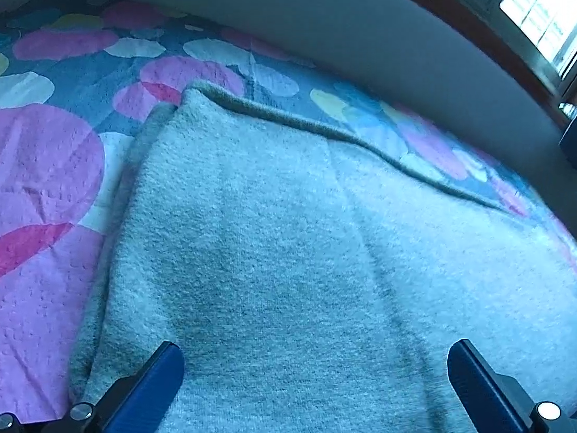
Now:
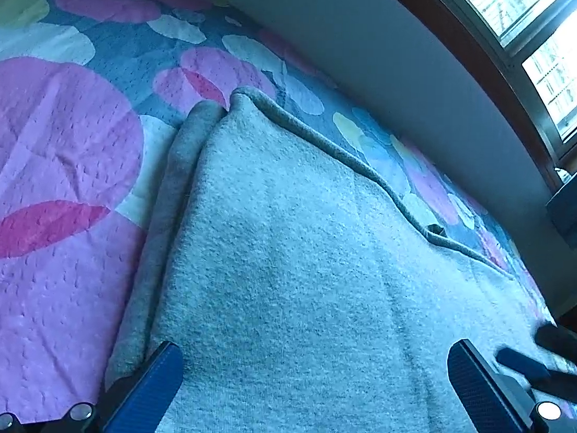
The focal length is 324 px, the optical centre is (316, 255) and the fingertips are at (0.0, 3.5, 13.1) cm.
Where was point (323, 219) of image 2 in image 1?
[288, 190]
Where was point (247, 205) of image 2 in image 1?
[193, 192]
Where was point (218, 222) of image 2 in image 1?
[160, 212]
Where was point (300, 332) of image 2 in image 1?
[258, 312]
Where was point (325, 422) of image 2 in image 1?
[285, 410]
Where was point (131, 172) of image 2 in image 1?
[92, 187]
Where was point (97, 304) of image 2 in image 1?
[63, 312]
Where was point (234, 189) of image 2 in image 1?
[179, 179]
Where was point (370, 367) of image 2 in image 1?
[343, 342]
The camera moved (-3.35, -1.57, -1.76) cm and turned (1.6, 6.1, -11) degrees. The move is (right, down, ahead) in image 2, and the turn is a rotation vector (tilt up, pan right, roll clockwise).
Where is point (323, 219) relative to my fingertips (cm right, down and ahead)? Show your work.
In image 1: (288, 190)
Lens distortion: small
Without the rotation = (288, 190) rotated by (-1.6, -6.1, 11) degrees = (266, 191)
Parallax in x = 266 - 323 = -57 px
Pixels from centre = 266 - 316 = -50 px
Depth = (focal length × move right - pixels from centre × move ahead) / parallax = (324 × (-3.35) - (-50) × (-1.76)) / (-57) = (-1085.4 - 88) / (-57) = -1173.4 / (-57) = 20.6 cm
Right of the camera = (x - centre x) × depth / focal length = (323 - 316) × 20.6 / 324 = 0.4 cm
Down from the camera = (y - centre y) × depth / focal length = (219 - 255) × 20.6 / 324 = -2.3 cm
From the fingertips = (right, down, depth) - fingertips = (0.4, -2.3, 20.6) - (0.0, 3.5, 13.1) = (0.4, -5.8, 7.5) cm
Between the fingers? no
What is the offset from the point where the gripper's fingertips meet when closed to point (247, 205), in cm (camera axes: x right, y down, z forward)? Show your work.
In image 1: (193, 192)
Lens distortion: small
Without the rotation = (193, 192) rotated by (-1.6, -6.1, 11) degrees = (167, 172)
Parallax in x = 167 - 247 = -80 px
Pixels from centre = 167 - 316 = -149 px
Depth = (focal length × move right - pixels from centre × move ahead) / parallax = (324 × (-3.35) - (-149) × (-1.76)) / (-80) = (-1085.4 - 262.24) / (-80) = -1347.64 / (-80) = 16.8 cm
Right of the camera = (x - centre x) × depth / focal length = (247 - 316) × 16.8 / 324 = -3.6 cm
Down from the camera = (y - centre y) × depth / focal length = (205 - 255) × 16.8 / 324 = -2.6 cm
From the fingertips = (right, down, depth) - fingertips = (-3.6, -2.6, 16.8) - (0.0, 3.5, 13.1) = (-3.6, -6.1, 3.7) cm
Between the fingers? no
